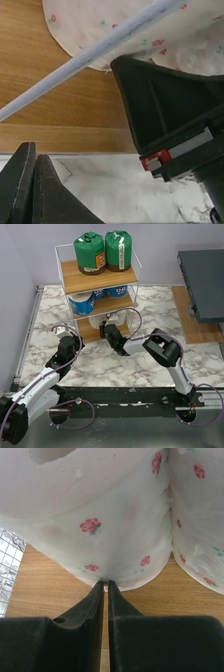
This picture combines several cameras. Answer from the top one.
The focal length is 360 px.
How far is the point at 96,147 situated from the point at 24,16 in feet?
0.382

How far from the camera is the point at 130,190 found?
1.028 ft

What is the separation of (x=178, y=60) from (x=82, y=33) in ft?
0.327

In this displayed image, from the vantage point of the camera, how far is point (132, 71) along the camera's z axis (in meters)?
0.267

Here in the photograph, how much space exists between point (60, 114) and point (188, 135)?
0.095 meters

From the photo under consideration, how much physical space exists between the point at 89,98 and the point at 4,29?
85 millimetres

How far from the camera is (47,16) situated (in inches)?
11.05

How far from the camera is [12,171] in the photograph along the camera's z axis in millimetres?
115

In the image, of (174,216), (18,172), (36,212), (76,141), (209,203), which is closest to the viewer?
(36,212)

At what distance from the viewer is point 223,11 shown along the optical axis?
23.3 centimetres

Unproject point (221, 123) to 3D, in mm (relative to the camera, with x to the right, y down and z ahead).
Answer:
(61, 7, 216)

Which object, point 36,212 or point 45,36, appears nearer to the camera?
point 36,212

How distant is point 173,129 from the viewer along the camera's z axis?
0.781 feet

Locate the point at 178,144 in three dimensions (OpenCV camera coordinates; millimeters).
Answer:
(39, 20, 226)

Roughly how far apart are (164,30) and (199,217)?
19.6cm

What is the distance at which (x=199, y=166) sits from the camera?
21.6 cm

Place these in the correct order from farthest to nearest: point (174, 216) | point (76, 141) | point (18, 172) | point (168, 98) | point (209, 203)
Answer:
point (209, 203) > point (174, 216) > point (76, 141) > point (168, 98) > point (18, 172)

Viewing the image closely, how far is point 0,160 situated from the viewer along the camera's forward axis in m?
0.245

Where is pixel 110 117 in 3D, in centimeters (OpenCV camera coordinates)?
(-0.2, 0.5, 29.6)

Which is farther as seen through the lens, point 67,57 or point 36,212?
point 67,57

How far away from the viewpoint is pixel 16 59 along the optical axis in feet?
0.844
